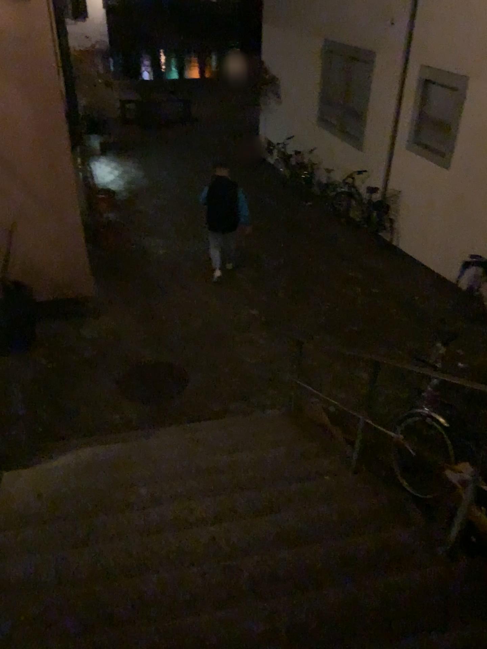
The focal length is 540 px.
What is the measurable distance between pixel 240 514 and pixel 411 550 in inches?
37.1

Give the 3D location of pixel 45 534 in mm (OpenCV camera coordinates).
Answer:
(-1041, 1151, 2844)

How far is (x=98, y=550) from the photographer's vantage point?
102 inches

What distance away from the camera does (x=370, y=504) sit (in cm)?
290

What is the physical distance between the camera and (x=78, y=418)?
15.5 ft

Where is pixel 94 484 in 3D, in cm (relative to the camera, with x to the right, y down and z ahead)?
(-98, 110, 353)

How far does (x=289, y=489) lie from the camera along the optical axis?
327cm

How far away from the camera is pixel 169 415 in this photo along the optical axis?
4773 mm

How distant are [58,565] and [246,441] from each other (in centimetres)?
186

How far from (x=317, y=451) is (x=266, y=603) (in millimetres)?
1903

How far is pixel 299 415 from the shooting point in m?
4.70

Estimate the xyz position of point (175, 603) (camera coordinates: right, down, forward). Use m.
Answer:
(-0.27, 1.15, 2.15)

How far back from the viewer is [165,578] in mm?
2312

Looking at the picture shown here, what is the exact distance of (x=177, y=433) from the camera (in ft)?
14.6

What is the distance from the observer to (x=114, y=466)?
3820mm

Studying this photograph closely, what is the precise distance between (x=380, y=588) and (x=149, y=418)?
299cm
